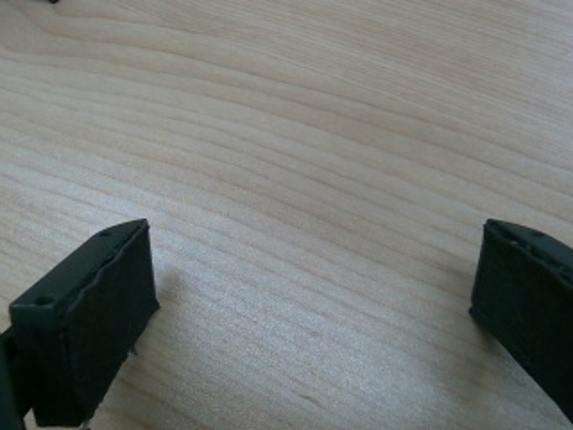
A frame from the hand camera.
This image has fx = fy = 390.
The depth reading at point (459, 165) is 12.2 cm.
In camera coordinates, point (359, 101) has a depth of 13.5 cm.
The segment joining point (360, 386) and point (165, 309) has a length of 5.3 cm.
